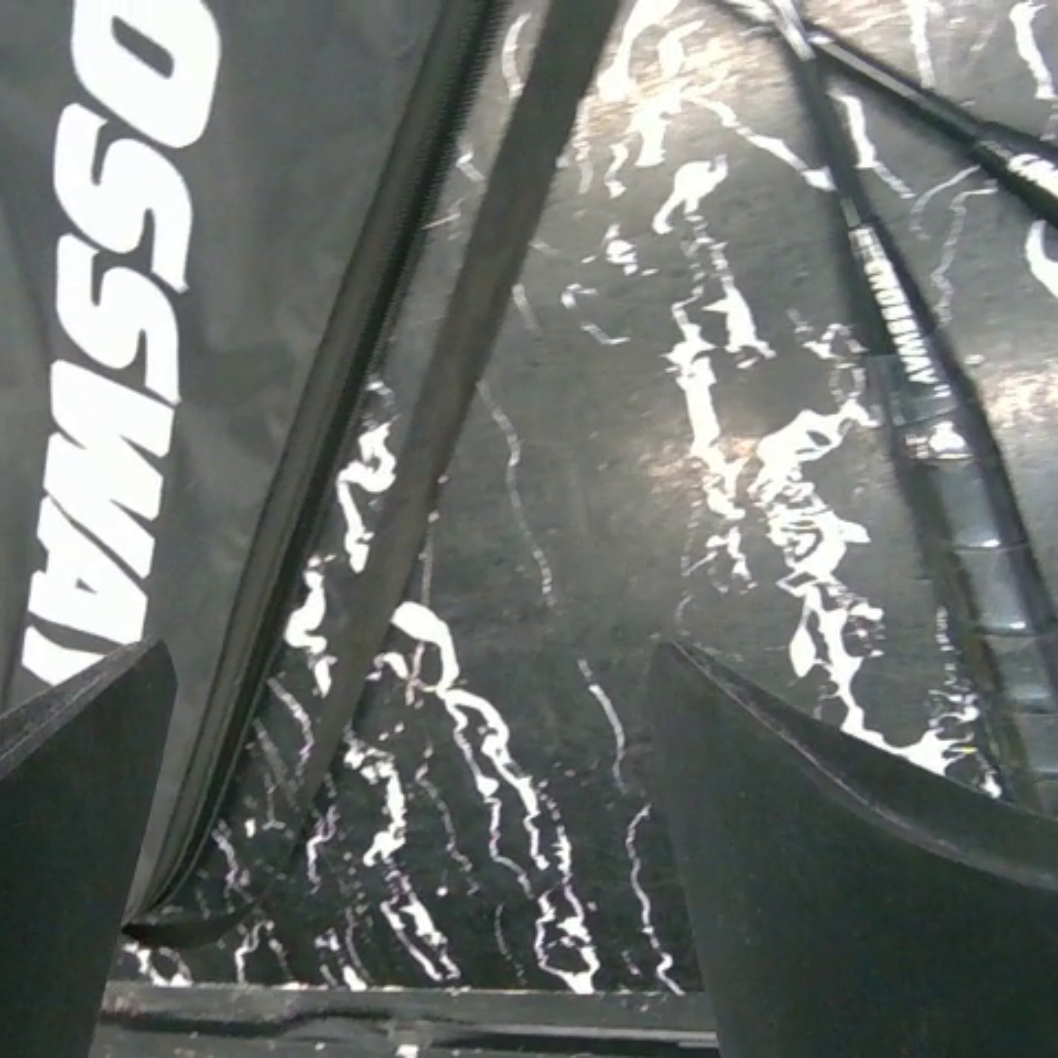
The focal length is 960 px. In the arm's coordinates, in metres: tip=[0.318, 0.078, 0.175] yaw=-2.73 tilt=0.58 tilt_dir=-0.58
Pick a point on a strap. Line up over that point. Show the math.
Strap: at (477, 318)
Where the gripper would land: (593, 415)
Gap right in the image ~ -0.037 m
Gap up in the image ~ 0.027 m
Image right, in the arm's axes = (cos(yaw), sin(yaw)) = (cos(-2.73), sin(-2.73)) = (-0.916, -0.400)
Image up, in the arm's axes = (-sin(yaw), cos(yaw)) = (0.400, -0.916)
Move = gap right * image right + gap up * image up = -0.037 * (-0.916, -0.400) + 0.027 * (0.400, -0.916) = (0.045, -0.010) m
Target = tip + move = (0.318, 0.078) + (0.045, -0.010) = (0.363, 0.068) m
Distance to move = sqrt(0.045**2 + (-0.010)**2) = 0.046 m
Lined up before the move (within 0.02 m)? 0.046 >= 0.02, so no
